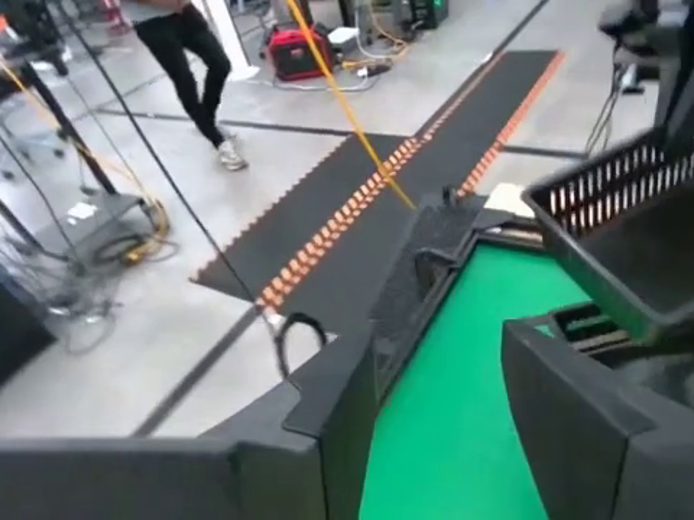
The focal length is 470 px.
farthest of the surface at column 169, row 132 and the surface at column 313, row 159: the surface at column 169, row 132
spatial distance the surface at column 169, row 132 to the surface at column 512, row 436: 3.83 metres
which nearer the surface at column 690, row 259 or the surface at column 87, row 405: the surface at column 690, row 259
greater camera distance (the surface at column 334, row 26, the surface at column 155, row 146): the surface at column 334, row 26
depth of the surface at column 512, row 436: 0.51 metres
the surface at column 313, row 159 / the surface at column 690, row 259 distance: 2.73 metres
